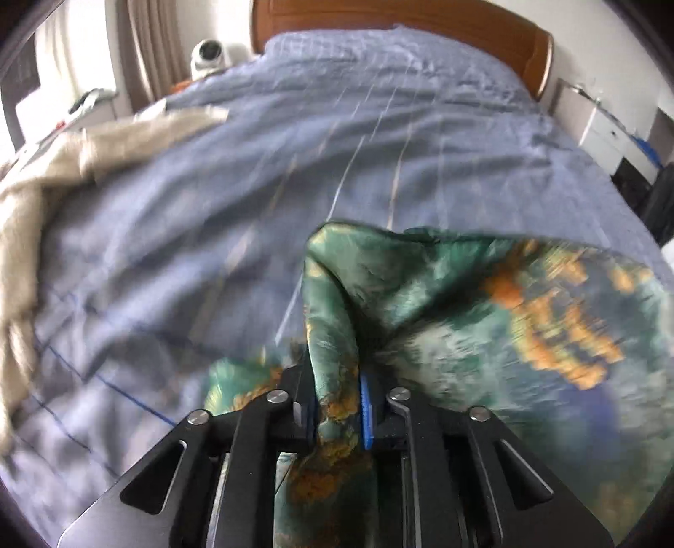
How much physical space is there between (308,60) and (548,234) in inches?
39.33

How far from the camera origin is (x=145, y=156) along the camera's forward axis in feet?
0.762

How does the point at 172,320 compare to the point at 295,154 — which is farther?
the point at 295,154

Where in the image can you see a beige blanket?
(42, 189)

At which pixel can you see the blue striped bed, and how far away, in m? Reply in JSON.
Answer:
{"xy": [210, 210], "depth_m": 0.178}

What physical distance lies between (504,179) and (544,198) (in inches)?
2.85

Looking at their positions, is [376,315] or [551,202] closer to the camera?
[376,315]

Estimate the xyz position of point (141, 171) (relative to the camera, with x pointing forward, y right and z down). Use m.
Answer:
(0.217, -0.220, -0.124)

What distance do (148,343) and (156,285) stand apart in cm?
4.0

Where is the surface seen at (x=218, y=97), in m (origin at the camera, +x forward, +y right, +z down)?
(0.398, -0.239, -0.378)

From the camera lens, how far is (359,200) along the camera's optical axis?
206 millimetres

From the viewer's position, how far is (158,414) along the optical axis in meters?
0.097

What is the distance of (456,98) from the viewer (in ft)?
1.685

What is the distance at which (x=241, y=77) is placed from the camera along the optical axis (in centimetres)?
52.9

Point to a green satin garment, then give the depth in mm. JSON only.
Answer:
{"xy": [463, 320], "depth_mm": 123}

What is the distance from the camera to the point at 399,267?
0.119 metres

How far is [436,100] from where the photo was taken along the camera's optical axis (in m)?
0.452

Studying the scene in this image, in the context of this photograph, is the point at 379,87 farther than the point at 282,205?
Yes

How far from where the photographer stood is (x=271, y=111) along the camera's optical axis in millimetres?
318

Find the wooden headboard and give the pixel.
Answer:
[400, 16]

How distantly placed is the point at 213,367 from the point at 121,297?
0.088 metres
